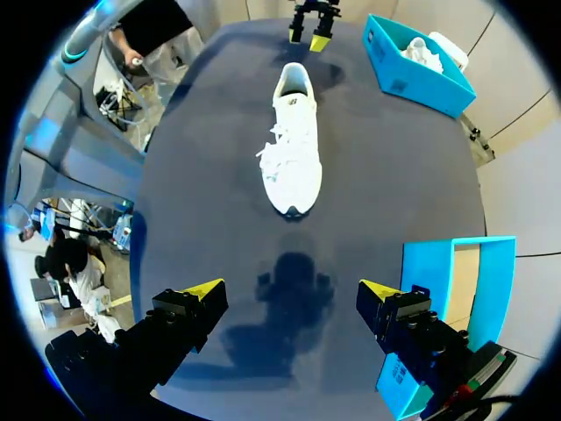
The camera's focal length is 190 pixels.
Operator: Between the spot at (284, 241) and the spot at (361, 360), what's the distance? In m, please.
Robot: 0.312 metres
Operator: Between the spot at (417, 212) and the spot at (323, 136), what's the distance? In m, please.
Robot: 0.262 metres
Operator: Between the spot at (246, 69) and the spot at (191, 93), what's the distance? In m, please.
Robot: 0.180 metres
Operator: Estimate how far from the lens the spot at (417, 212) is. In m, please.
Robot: 0.332 metres
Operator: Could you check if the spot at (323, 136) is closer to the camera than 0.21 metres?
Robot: No
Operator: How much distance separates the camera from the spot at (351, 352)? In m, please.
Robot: 0.291 metres
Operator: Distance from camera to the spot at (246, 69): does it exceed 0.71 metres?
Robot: No
